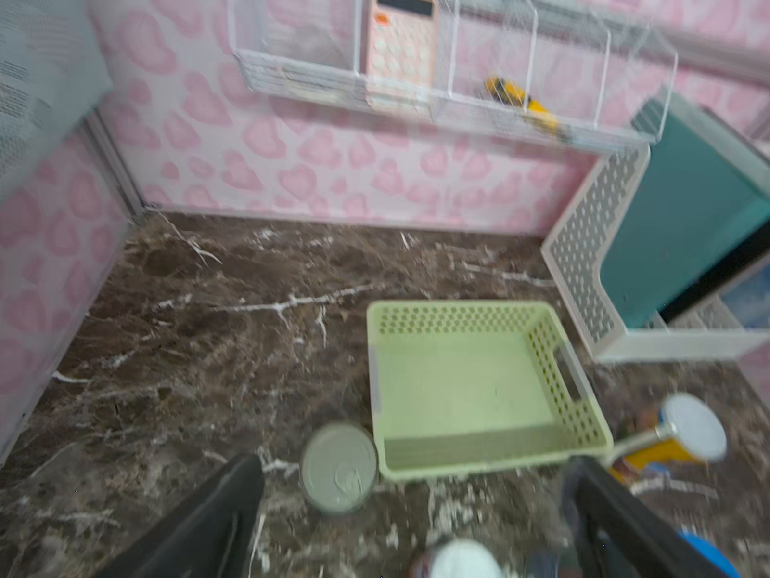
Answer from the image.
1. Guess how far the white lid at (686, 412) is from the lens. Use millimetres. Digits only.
355
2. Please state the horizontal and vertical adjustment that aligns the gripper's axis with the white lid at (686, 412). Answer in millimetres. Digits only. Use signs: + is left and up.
-303, -186
